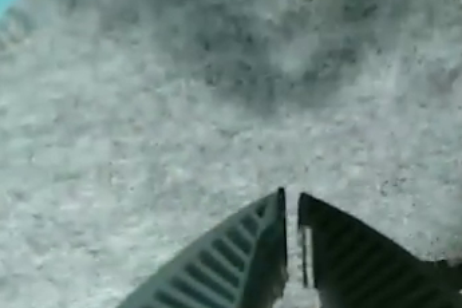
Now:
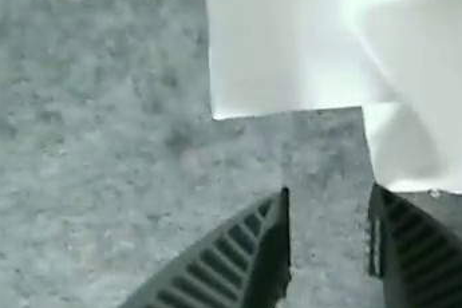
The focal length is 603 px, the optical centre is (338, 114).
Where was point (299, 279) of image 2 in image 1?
[365, 212]
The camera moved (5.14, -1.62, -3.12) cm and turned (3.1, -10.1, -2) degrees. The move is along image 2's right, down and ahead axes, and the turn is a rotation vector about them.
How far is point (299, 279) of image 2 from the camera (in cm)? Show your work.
Match in image 1: (365, 212)
Lens distortion: small
Without the rotation = (365, 212) rotated by (-3.1, 10.1, 2) degrees = (470, 251)
Shift in x = 470 - 299 = 171 px
Pixels from centre = 470 - 338 = 132 px
Depth = (focal length * move right - pixels from centre * move ahead) / shift = (603 * 5.14 - 132 * (-3.12)) / 171 = (3099.42 - (-411.84)) / 171 = 3511.26 / 171 = 20.5 cm
